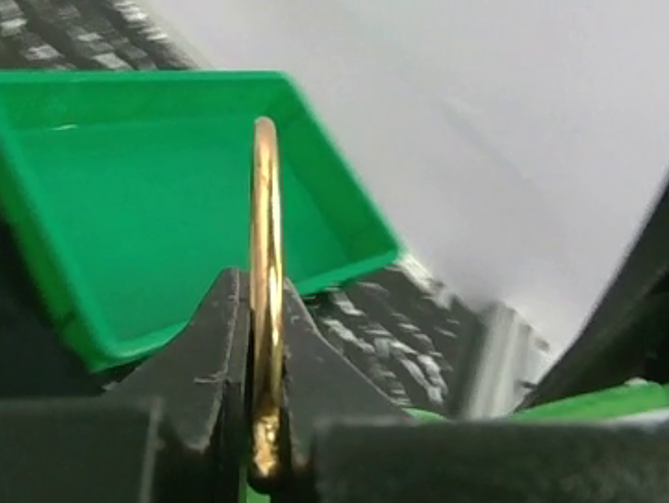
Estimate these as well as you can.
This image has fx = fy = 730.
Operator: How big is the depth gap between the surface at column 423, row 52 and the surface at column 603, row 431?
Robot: 77.1 centimeters
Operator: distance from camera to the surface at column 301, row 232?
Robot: 75.4 centimeters
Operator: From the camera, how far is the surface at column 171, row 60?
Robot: 78.5 centimeters
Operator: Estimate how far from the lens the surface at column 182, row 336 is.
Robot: 10.5 centimeters
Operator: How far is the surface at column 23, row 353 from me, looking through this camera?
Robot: 42.9 centimeters
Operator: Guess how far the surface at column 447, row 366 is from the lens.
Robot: 80.4 centimeters
